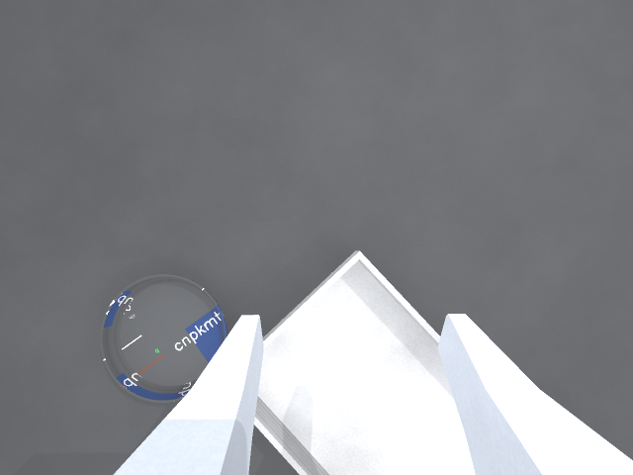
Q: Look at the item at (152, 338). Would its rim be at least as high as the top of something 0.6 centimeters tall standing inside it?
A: yes
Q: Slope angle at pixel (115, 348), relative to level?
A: 64 deg
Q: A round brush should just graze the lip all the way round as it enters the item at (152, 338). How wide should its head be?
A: 6.3 centimeters
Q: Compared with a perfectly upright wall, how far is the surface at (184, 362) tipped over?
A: 90 deg
